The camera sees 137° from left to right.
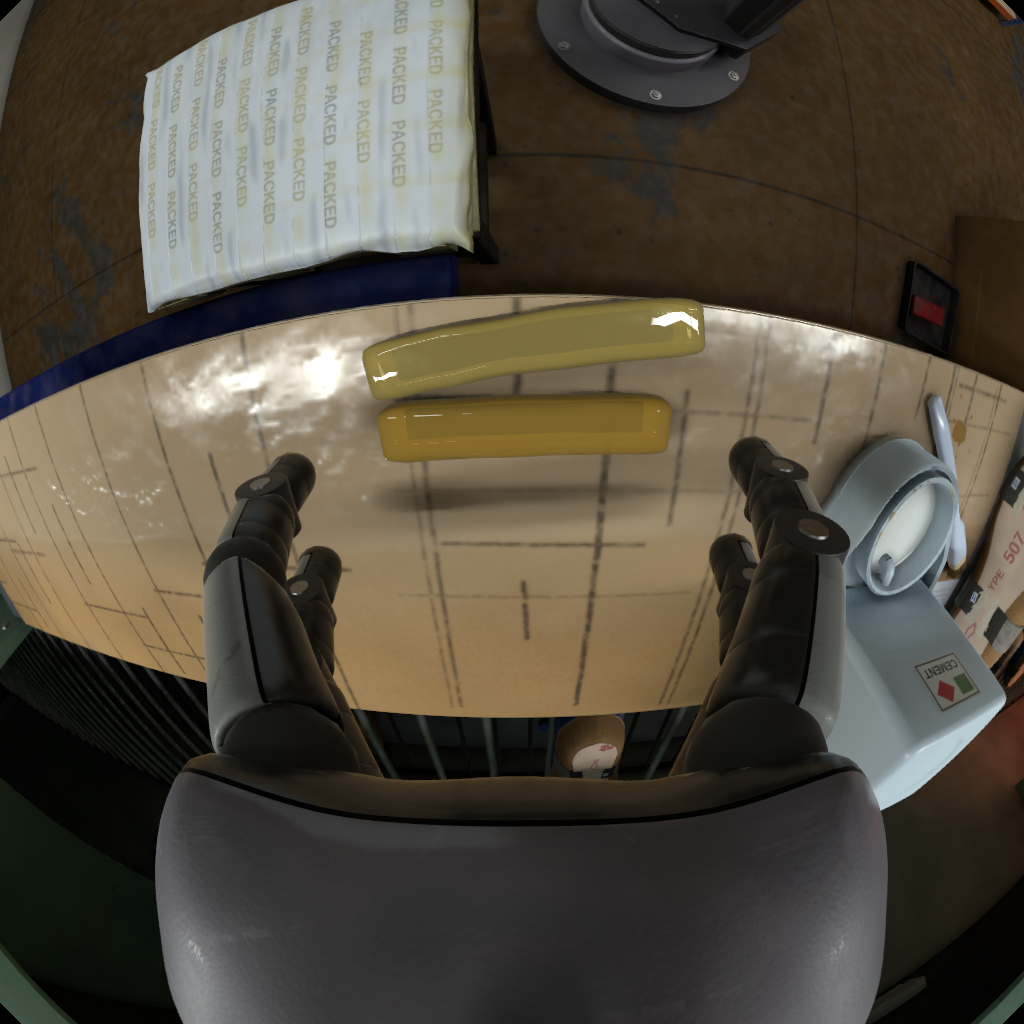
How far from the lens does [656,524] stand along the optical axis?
0.186 m

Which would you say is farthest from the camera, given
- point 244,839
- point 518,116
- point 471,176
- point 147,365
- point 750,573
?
point 518,116

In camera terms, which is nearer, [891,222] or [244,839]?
[244,839]

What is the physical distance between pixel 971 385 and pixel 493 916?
0.310 meters

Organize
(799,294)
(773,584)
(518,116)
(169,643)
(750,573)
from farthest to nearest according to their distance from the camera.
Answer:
(799,294)
(518,116)
(169,643)
(750,573)
(773,584)

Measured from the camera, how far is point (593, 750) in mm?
349

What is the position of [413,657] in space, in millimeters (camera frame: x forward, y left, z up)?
(234, 57, -84)

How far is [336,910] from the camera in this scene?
20 millimetres

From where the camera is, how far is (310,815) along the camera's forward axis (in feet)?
0.092

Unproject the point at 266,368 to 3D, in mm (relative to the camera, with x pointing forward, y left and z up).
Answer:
(151, 102, 60)

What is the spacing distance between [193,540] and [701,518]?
10.62 inches

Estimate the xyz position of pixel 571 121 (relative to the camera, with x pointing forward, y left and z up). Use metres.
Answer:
(0.618, -0.123, 0.809)

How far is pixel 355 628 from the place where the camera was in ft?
0.733

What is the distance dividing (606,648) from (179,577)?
267 millimetres

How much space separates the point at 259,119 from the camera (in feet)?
0.713

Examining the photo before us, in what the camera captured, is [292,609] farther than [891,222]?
No

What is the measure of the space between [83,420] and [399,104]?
1.073 feet

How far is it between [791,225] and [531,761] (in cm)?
138.2

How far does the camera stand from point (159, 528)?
0.194 metres

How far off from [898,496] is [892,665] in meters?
0.076

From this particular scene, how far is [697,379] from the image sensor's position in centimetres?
15.2

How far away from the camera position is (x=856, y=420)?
6.11 inches

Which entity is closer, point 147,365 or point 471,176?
point 147,365
